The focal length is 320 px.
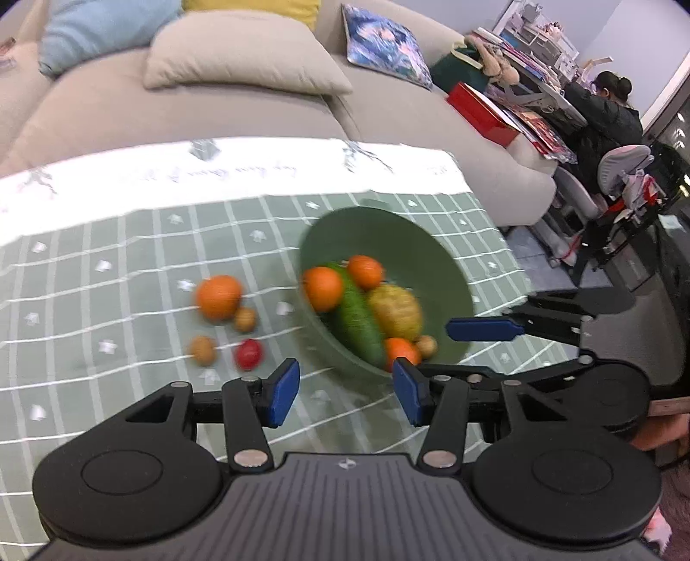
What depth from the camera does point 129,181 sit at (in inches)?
13.48

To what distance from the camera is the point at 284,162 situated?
0.467 meters

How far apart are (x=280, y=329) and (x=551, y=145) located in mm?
1230

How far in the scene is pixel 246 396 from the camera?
8.9 centimetres

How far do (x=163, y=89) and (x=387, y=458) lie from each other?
0.685 metres

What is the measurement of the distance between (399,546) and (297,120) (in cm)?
63.9

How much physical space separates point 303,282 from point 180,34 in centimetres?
64.7

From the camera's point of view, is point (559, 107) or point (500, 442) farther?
point (559, 107)

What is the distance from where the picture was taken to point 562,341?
0.168 metres

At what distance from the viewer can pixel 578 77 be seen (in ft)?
4.187

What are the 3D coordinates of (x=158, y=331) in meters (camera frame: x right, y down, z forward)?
(-0.178, 0.041, 0.265)

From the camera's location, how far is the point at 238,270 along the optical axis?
0.334 metres

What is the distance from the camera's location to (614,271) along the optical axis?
1.797 m

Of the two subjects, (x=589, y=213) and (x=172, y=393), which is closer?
(x=172, y=393)

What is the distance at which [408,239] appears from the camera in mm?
370

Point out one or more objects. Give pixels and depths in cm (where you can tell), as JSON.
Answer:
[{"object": "green bowl", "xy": [435, 263], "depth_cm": 36.6}, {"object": "person", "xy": [603, 117]}, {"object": "yellow fruit", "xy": [396, 311], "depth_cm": 30.8}, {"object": "beige sofa", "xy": [173, 112], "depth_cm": 44.1}, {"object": "small red fruit", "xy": [248, 354], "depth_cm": 27.1}, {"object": "red box", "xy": [478, 112], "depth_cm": 88.4}]

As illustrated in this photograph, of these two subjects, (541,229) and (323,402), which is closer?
(323,402)

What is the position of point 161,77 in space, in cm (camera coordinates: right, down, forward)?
(-35.2, -40.1, 43.6)
